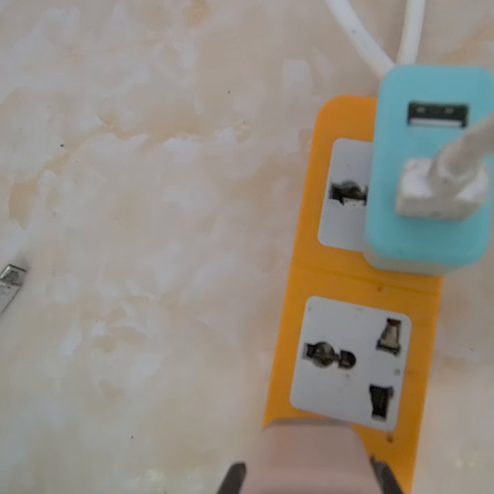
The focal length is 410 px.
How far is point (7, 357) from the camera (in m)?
0.18
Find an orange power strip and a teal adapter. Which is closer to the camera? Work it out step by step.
Orange power strip: pixel (331, 272), depth: about 12.5 cm
Teal adapter: pixel (433, 99), depth: about 9.8 cm
Comparison: 9.8 < 12.5
Closer: teal adapter
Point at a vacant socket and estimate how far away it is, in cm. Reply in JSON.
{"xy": [388, 344], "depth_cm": 12.1}
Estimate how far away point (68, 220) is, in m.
0.18
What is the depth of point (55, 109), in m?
0.19
